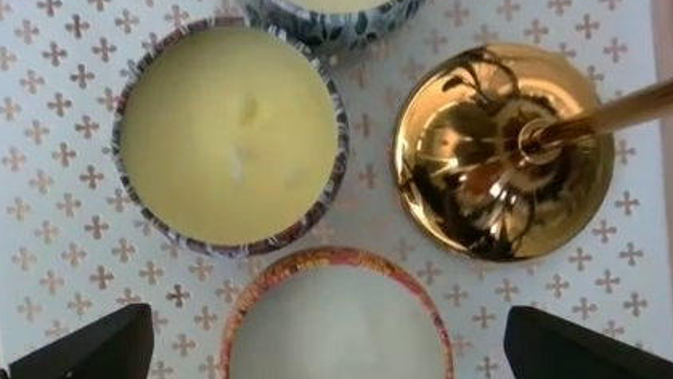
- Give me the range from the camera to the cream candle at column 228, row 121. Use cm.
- 13.4 centimeters, roughly.
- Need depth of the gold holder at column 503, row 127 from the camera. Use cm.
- Around 14.7 centimeters.
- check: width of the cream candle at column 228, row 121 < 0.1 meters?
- yes
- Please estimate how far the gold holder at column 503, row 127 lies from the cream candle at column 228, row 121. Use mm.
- Approximately 77 millimeters.
